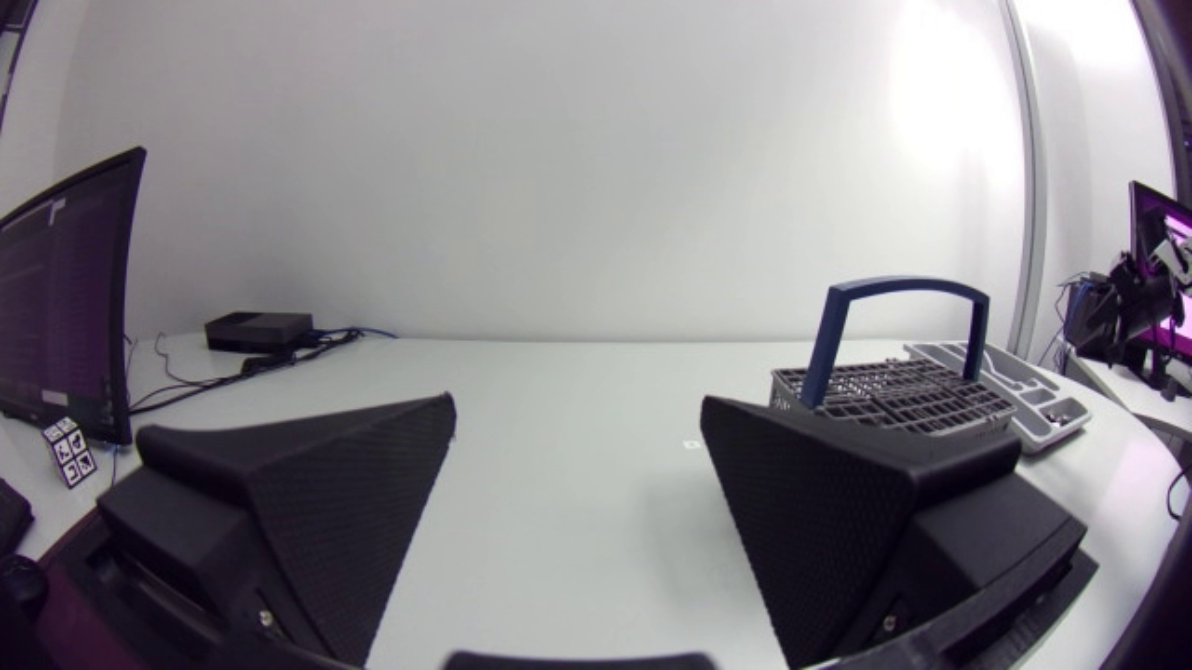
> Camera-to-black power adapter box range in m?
0.632 m.
